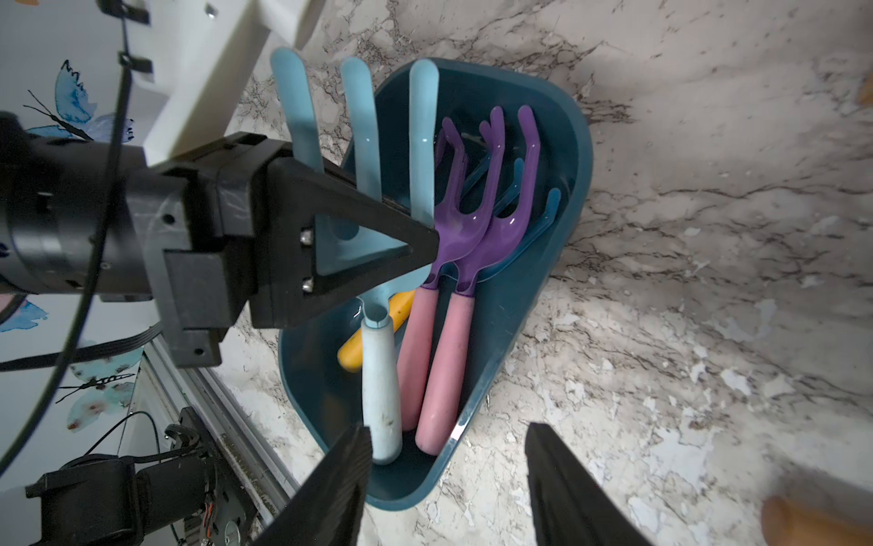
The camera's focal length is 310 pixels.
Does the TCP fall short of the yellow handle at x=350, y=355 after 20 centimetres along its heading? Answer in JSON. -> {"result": false}
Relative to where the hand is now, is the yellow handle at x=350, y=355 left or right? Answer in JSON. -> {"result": "left"}
